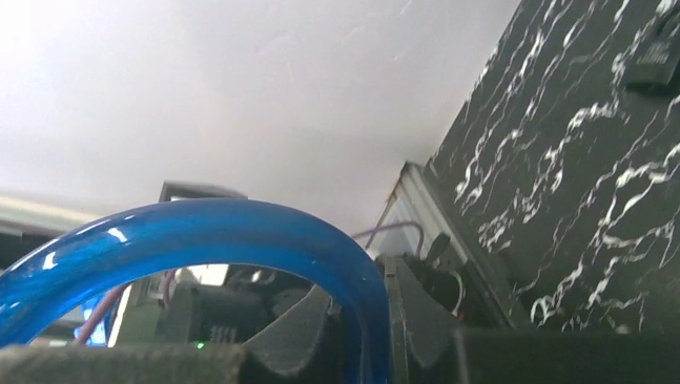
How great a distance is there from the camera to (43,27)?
2.200ft

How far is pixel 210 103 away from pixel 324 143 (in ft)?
0.662

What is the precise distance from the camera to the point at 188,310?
29.6 cm

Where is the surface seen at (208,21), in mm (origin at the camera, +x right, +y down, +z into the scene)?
(-192, -251, 694)

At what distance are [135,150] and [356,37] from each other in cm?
41.1

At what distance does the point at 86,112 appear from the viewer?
0.740 meters

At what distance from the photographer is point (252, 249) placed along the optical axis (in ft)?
0.315

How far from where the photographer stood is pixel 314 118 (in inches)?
31.50

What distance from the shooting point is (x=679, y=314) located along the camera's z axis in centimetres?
35.3

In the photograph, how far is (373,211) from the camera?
92.9 cm

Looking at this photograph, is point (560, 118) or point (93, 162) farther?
point (93, 162)

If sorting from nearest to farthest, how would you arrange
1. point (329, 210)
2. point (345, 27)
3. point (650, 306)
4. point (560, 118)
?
point (650, 306) → point (560, 118) → point (345, 27) → point (329, 210)

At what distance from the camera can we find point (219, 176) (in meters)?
0.834

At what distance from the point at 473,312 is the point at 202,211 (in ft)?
1.841

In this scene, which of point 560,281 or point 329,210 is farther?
point 329,210

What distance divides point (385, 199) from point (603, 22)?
19.93 inches

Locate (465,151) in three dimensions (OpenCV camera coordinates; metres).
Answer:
(0.201, -0.065, 0.719)

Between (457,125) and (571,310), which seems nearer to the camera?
(571,310)

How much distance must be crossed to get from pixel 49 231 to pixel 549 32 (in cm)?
85.4

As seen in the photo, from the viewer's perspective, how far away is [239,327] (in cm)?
30.5

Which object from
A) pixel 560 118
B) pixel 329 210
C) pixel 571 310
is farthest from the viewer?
pixel 329 210

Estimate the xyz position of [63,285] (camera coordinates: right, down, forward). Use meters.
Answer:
(-0.055, 0.019, 0.095)

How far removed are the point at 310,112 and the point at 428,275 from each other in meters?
0.355
